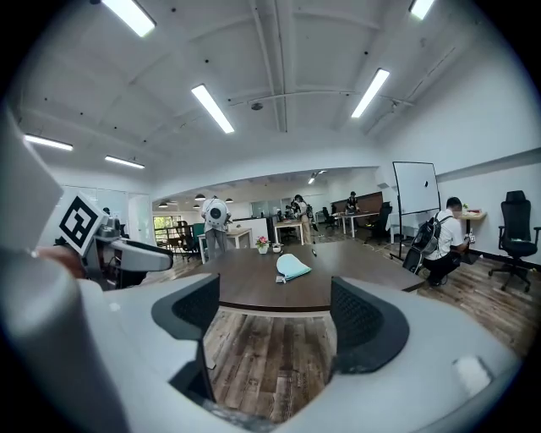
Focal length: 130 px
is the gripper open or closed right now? it's open
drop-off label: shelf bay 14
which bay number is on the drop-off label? bay 14
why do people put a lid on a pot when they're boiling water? the lid keeps the heat in so the water boils faster.
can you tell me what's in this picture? it's a wide view of an office with a wood-look floor, a dark table with a pale blue item and a small flower pot on it, and several people around the room, with a gripper in the foreground.
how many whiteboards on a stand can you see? there's one whiteboard on a stand.
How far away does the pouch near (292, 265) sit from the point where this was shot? 0.65 meters
